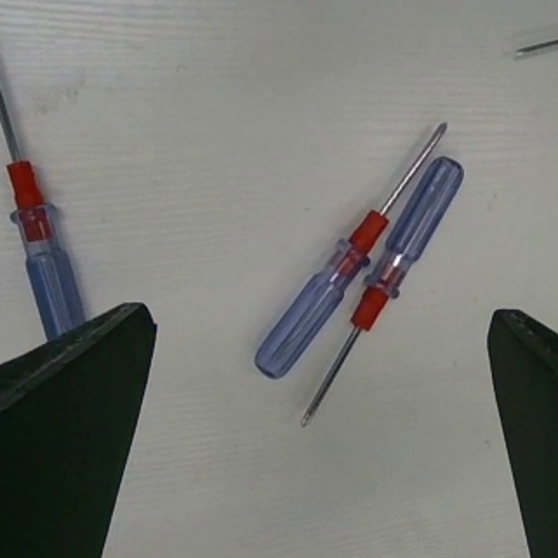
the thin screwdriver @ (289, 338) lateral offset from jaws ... Left by 2.4 centimetres.
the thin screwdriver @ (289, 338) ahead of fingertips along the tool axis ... 10.4 centimetres.
